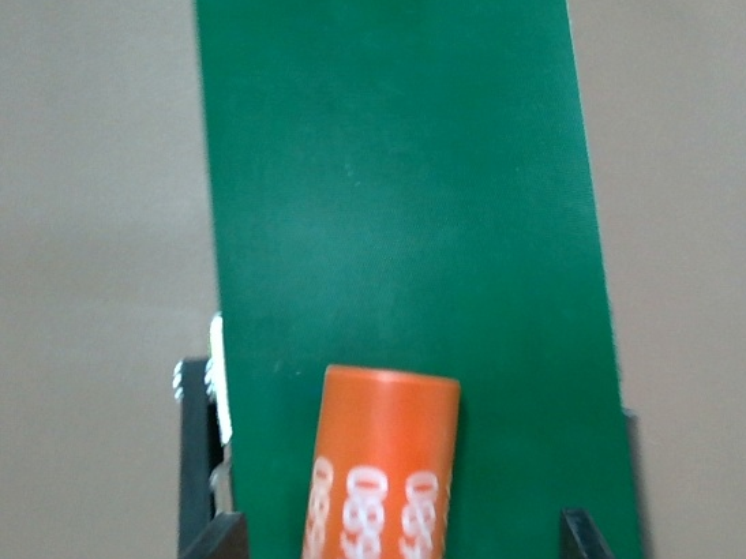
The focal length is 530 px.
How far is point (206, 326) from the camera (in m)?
0.259
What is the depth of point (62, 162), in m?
0.257
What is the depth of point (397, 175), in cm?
20.7
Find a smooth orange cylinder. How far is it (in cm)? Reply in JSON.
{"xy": [377, 514], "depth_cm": 16.5}
